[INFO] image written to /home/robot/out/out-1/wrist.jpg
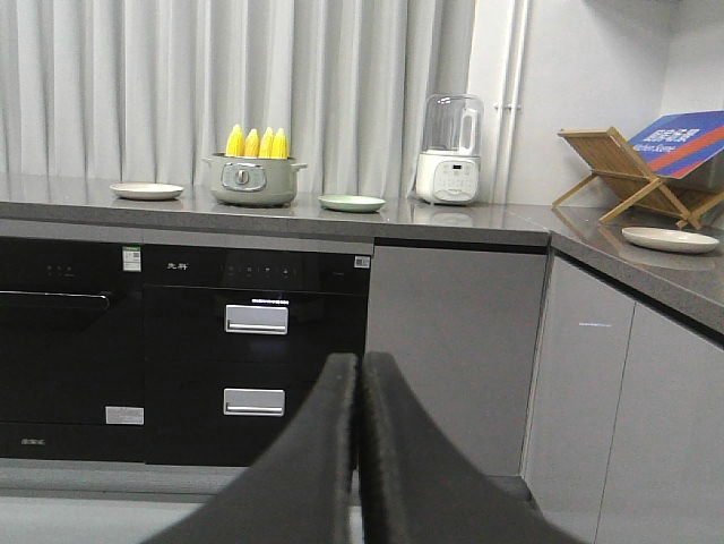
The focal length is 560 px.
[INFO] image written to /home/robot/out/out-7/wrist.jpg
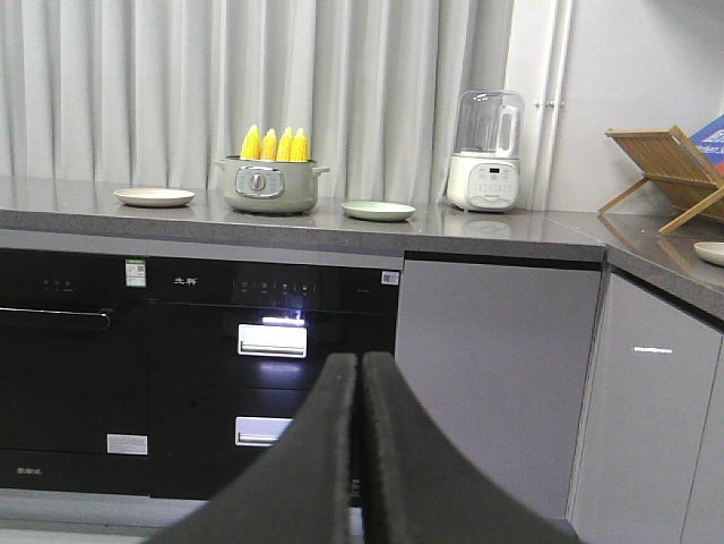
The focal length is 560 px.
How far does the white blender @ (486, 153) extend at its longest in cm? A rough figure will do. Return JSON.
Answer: {"estimate_cm": 36}
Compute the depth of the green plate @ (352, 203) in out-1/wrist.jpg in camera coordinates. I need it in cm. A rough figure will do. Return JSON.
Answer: {"estimate_cm": 157}
